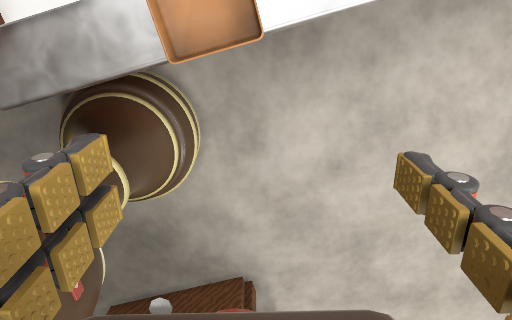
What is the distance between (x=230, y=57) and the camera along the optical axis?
1414 millimetres

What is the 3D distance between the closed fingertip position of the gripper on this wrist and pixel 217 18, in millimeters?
371

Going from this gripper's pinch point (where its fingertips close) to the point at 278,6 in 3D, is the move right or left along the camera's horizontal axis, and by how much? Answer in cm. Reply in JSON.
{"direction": "right", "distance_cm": 3.2}

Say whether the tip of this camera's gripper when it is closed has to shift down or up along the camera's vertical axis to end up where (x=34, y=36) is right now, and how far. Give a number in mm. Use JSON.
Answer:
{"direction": "up", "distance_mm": 182}

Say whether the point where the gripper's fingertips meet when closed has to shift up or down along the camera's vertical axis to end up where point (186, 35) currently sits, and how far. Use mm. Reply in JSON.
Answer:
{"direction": "up", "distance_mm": 177}

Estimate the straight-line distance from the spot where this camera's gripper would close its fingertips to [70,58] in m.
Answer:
0.464

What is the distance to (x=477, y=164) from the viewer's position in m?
1.602

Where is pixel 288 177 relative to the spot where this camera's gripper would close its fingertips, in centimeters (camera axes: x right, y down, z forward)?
(14.9, 7.4, 145.0)

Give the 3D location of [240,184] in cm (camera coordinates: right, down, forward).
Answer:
(-7.1, 11.3, 163.0)

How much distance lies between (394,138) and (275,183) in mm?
561

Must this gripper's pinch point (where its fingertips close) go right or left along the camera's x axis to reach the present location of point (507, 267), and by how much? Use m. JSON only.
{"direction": "right", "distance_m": 0.068}

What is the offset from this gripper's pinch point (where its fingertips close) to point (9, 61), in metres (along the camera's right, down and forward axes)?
(-0.358, -0.150, 0.347)

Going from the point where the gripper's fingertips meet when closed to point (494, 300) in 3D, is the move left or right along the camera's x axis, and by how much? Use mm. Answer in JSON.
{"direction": "right", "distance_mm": 68}

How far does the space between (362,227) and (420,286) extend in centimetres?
50.7

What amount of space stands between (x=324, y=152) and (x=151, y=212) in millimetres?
857

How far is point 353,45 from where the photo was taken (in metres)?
1.401

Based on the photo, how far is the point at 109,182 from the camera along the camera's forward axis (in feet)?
3.133

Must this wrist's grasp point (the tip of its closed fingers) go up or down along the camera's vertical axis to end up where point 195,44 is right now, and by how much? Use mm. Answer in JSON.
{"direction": "up", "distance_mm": 167}

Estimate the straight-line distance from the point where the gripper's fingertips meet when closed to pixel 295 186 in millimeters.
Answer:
1484

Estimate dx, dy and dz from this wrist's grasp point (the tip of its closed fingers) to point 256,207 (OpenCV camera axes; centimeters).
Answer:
(0.3, 21.9, 150.8)
